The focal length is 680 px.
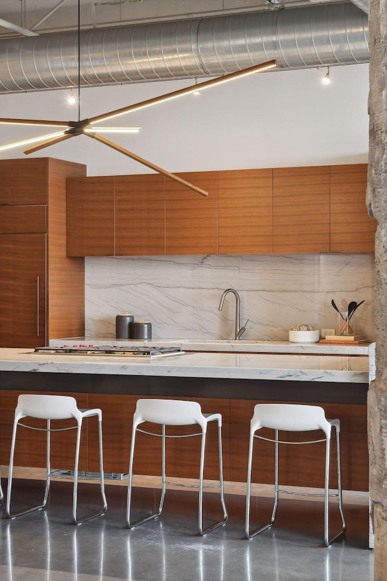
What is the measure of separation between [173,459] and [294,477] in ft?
2.49

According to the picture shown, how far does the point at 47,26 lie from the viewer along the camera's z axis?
641cm

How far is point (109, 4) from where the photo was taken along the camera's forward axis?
6207mm

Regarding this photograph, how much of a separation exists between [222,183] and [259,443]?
2598mm

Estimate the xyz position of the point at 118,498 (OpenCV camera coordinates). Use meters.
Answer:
(-0.48, 1.33, 4.37)

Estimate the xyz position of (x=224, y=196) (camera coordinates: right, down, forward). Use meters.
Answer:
(0.27, -0.81, 5.91)

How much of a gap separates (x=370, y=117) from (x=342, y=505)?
3.01 meters

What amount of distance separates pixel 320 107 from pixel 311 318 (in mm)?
1854

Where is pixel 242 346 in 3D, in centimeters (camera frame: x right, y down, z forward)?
(41, 46, 563)

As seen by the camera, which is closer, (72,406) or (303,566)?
(303,566)

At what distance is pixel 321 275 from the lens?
600 centimetres

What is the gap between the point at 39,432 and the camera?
4.55 m

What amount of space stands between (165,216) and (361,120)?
189 cm

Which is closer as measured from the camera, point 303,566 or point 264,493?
point 303,566

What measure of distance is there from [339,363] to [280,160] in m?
2.61

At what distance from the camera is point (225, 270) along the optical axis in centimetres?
630

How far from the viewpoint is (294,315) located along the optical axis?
6082 millimetres

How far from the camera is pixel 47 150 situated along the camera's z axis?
22.3 feet

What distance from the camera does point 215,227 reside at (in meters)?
5.93

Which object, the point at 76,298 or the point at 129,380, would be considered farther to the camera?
the point at 76,298

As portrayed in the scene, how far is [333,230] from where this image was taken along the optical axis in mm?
5613

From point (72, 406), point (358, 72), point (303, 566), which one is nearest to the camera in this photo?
point (303, 566)

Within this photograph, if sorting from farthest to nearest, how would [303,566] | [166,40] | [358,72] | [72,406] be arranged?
[358,72] → [166,40] → [72,406] → [303,566]
